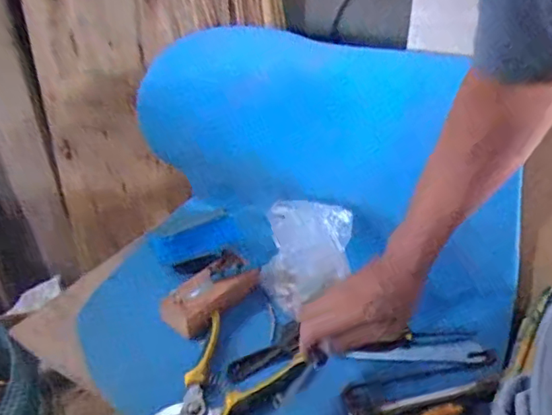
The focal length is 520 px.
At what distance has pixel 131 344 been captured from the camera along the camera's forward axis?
652 millimetres

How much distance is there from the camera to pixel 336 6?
2.621 ft

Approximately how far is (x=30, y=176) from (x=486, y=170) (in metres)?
1.333

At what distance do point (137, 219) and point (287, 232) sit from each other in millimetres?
573

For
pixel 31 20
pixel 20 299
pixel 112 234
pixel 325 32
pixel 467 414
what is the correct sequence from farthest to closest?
pixel 20 299 → pixel 112 234 → pixel 31 20 → pixel 325 32 → pixel 467 414

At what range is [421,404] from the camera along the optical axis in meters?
0.560

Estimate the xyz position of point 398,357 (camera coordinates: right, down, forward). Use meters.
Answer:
(0.147, 0.180, 0.629)

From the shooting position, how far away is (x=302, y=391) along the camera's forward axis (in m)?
0.578

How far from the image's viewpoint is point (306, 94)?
0.797 meters

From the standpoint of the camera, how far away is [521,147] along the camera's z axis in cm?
44.0

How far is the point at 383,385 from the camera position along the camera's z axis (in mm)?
589

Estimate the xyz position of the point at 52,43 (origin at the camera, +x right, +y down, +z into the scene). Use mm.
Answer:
(-441, -323, 1031)

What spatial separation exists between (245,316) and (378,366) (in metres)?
0.175

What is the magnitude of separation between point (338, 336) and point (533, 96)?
29.4cm

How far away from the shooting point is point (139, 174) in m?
1.039

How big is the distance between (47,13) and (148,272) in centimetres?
56.8

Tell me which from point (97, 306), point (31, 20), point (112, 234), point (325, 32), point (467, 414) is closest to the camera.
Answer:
point (467, 414)

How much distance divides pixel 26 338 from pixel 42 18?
1.982ft

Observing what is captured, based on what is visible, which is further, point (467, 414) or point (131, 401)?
point (131, 401)

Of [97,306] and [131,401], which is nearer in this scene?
[131,401]

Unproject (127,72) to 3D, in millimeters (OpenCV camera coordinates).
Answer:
(-296, -270, 1044)

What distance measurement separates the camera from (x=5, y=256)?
3.946ft

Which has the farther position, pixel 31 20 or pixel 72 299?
pixel 31 20
